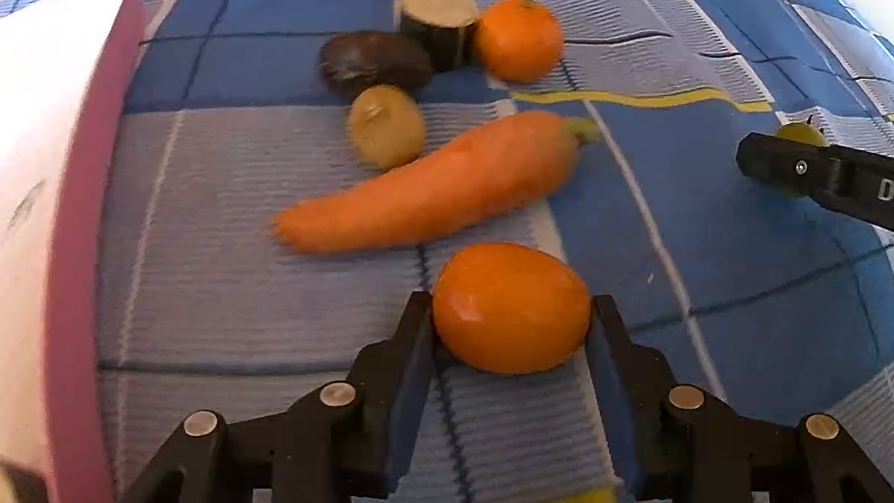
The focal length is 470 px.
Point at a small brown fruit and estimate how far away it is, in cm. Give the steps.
Pixel: (386, 125)
Endpoints: (349, 141), (421, 112)
Size in pixels = √((421 − 349)² + (141 − 112)²) = 78 px
Actual size ≈ 2.5 cm
Depth = focal length × actual size ÷ size in pixels = 470 × 2.5 ÷ 78 = 15.1 cm
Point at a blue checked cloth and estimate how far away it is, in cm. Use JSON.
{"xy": [704, 277], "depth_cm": 15.0}
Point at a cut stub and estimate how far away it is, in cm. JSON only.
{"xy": [439, 22], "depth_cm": 18.1}
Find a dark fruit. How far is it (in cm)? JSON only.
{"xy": [373, 62], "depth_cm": 15.4}
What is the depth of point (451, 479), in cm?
9.6
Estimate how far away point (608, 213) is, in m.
0.16
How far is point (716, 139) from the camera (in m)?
0.20
